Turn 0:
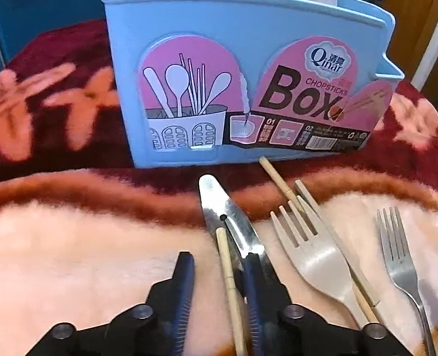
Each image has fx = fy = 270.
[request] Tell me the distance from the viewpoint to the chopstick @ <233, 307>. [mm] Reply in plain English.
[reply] 113 millimeters, roughly.
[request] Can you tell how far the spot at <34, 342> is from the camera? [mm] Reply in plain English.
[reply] That's 89 millimeters.
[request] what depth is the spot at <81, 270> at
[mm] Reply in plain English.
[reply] It's 116 millimeters away.
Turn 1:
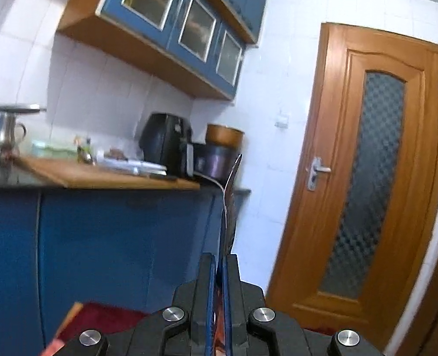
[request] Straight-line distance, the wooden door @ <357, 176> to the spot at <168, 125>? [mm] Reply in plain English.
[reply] It comes to 992 millimeters.
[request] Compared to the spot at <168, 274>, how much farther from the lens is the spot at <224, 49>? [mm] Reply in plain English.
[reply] By about 368 millimeters.
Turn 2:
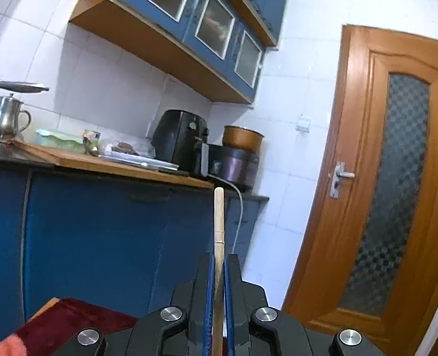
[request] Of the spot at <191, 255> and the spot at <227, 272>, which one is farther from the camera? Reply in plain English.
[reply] The spot at <191, 255> is further.
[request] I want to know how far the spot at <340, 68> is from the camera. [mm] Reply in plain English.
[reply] I'd say 1310 millimeters.
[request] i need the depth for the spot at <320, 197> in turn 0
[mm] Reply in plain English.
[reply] That's 158 millimeters.
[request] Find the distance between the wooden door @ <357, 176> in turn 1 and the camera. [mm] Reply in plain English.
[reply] Roughly 1293 millimeters.
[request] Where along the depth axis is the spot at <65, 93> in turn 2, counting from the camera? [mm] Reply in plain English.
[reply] Approximately 912 millimeters.
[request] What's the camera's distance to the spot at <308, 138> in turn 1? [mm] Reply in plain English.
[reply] The spot at <308, 138> in turn 1 sits about 1411 millimeters away.
